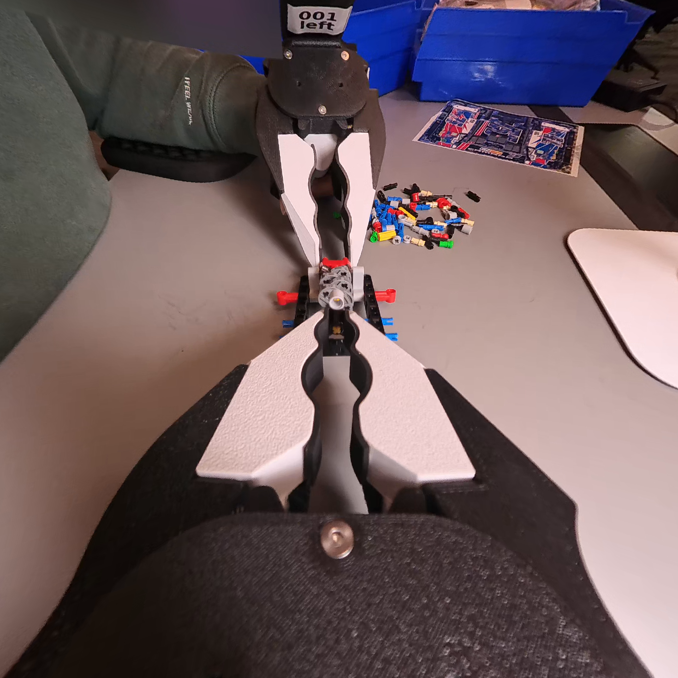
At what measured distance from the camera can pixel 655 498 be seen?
0.487 feet

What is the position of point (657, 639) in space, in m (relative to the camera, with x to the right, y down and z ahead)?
(0.133, 0.126, 0.119)

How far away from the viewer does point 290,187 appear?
0.207 metres

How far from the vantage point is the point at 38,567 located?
0.432ft

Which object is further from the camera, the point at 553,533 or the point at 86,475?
the point at 86,475

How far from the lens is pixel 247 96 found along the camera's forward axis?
0.892ft

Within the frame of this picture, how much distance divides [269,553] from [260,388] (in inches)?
1.80

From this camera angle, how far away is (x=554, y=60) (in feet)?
1.343

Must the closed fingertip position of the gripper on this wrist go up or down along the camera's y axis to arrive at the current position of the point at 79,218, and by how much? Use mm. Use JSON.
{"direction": "up", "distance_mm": 94}

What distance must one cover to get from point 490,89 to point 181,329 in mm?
571

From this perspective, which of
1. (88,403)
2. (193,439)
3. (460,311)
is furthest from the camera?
(460,311)

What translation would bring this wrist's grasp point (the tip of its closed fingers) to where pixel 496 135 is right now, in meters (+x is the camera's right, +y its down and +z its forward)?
(0.220, -0.270, 0.245)

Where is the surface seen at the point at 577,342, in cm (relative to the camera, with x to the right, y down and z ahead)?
(17.0, 0.2, 20.3)

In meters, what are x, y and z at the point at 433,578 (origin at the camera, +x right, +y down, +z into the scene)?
(0.015, 0.038, 0.045)

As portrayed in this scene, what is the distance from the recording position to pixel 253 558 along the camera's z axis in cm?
4.7

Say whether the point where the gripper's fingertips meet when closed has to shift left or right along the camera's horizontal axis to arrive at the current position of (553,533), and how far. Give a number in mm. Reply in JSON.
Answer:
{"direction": "right", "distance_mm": 41}

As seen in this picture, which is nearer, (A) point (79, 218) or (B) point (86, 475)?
(B) point (86, 475)

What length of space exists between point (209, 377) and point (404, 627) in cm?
17.5

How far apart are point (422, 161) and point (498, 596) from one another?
1.354 feet

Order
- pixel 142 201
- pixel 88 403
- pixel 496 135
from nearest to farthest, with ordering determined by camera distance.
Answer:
pixel 88 403
pixel 142 201
pixel 496 135

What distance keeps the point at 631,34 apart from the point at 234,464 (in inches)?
26.70

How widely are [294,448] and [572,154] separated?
50.4cm

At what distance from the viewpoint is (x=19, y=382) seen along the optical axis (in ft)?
0.604

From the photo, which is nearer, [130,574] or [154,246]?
[130,574]

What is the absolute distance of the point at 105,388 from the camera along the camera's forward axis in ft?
0.598

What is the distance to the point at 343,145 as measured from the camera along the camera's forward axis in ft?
0.691

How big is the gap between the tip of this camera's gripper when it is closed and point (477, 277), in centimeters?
15.0
